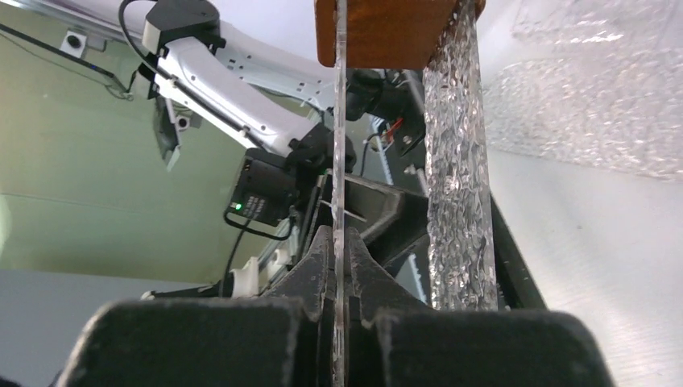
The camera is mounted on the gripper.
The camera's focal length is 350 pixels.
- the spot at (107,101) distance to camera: 101.7 centimeters
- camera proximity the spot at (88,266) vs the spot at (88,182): the spot at (88,182)
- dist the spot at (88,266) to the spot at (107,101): 99.8 centimeters
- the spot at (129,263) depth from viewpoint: 165.2 centimeters
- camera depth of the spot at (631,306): 30.1 centimeters
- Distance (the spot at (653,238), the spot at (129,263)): 190.0 centimeters
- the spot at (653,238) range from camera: 29.7 centimeters
